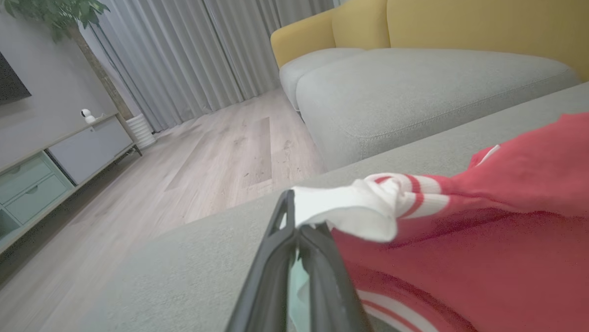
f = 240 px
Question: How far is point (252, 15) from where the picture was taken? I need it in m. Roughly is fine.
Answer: Approx. 3.18m

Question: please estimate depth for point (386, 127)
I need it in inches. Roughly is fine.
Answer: Approx. 21in

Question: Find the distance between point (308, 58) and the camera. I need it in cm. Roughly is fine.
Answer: Approx. 206cm

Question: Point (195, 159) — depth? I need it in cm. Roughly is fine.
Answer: Approx. 191cm

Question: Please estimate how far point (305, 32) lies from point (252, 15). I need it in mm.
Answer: Approx. 1105mm

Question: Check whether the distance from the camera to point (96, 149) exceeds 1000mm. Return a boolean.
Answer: True

